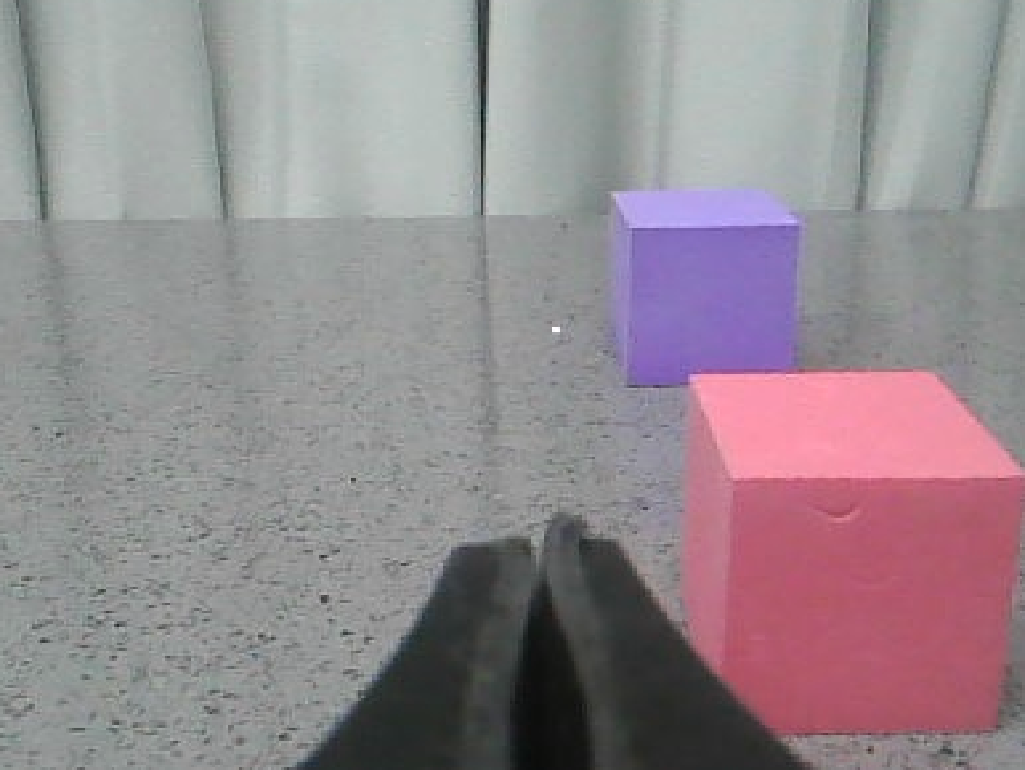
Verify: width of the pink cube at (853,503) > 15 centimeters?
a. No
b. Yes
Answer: a. No
